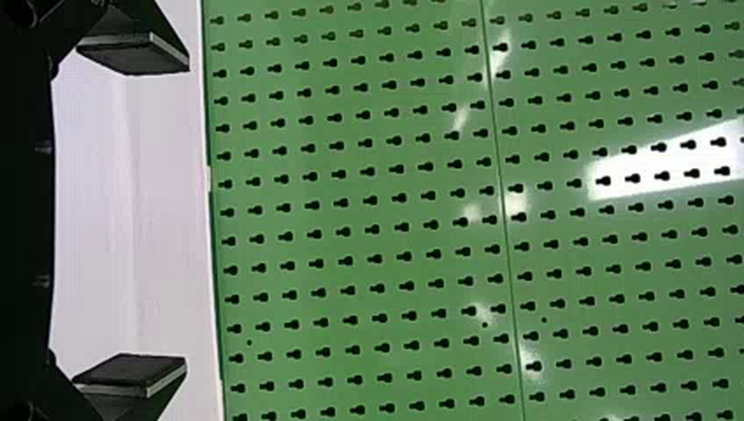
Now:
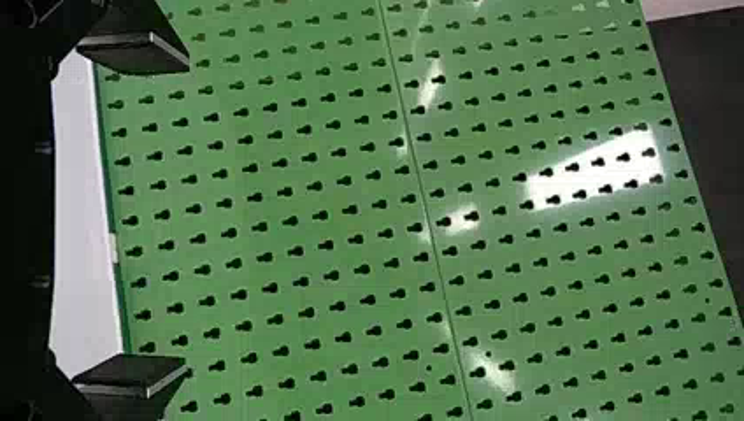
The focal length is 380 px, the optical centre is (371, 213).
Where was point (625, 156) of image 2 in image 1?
[720, 141]
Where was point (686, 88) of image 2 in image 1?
out of view
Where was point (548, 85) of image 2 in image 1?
[646, 58]
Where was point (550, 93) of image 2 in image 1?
[646, 67]
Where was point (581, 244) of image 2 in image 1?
[656, 227]
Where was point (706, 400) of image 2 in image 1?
out of view
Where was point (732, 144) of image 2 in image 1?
out of view
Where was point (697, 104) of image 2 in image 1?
out of view
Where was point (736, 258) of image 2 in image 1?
out of view
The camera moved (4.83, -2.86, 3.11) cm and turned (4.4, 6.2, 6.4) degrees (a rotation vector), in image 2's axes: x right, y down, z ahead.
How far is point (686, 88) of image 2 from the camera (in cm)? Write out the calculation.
Same point in image 1: out of view, so can't triangulate
Estimated depth ≈ 74.7 cm
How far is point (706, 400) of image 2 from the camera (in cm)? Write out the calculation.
Same point in image 1: out of view, so can't triangulate
Estimated depth ≈ 58.9 cm
